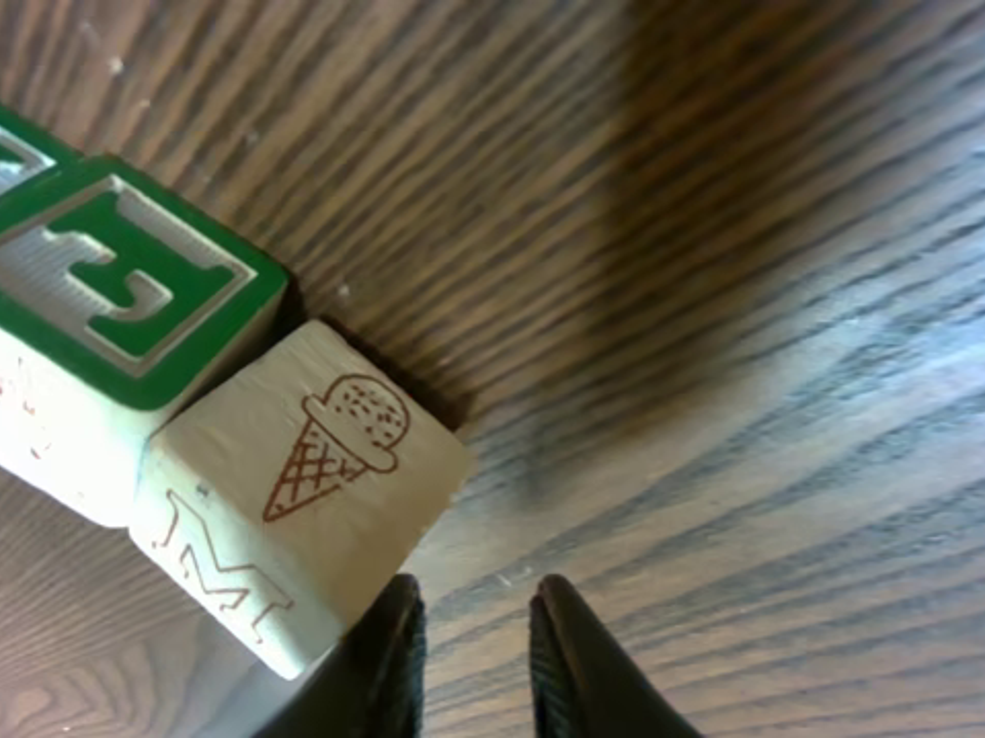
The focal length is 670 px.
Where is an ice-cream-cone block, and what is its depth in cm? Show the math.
Pixel: (302, 474)
Opposite edges: (194, 595), (389, 382)
Span in pixels = sqrt((389 - 194)^2 + (595 - 382)^2) = 289 px
Actual span: about 3.6 cm
Distance = focal length * actual span / span in pixels = 670 * 3.6 / 289 = 8.3 cm
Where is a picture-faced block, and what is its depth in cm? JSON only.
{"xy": [97, 304], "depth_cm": 7.5}
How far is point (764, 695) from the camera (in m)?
0.119
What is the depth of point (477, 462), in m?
0.104
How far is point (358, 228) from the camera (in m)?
0.084
